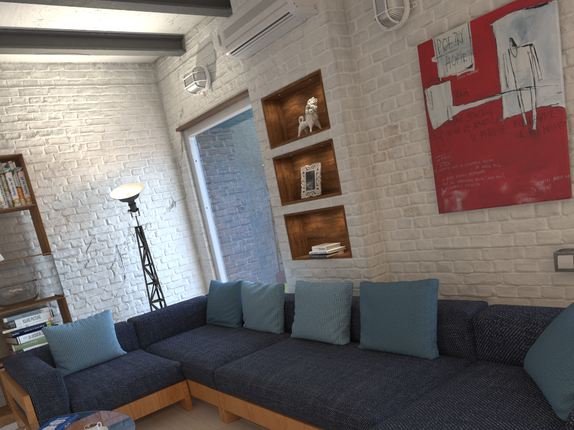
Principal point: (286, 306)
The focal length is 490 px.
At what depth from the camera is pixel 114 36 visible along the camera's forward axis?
423 centimetres

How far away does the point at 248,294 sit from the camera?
3.91m

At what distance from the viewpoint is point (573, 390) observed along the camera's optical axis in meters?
1.72

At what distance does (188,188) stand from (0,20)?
2.18m

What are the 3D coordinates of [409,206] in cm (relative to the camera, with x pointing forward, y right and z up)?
(314, 79, 64)

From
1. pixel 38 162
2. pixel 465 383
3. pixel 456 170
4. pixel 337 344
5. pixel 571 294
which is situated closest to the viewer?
pixel 465 383

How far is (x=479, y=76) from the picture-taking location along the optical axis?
8.29 feet

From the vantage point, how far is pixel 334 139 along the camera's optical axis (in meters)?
3.24

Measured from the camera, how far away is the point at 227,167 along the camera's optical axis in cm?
480

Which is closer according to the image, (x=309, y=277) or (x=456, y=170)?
(x=456, y=170)

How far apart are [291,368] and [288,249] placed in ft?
4.56

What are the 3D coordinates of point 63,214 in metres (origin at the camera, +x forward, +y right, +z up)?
(4.71, -2.15, 0.89)

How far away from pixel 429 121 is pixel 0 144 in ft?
12.2

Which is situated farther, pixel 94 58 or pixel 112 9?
pixel 94 58

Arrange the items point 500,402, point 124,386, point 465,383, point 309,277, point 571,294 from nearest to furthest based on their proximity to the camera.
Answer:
point 500,402, point 465,383, point 571,294, point 124,386, point 309,277

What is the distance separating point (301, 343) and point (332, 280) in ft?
2.07

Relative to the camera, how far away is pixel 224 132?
15.3 feet

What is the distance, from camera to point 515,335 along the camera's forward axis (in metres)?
2.31

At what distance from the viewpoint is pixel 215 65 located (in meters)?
4.32

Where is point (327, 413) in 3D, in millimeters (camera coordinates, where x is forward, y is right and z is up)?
(2331, 194, -513)

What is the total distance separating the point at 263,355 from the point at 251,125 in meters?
2.23

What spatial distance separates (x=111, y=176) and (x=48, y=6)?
1.67 metres

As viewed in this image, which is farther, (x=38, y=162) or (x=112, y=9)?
(x=38, y=162)
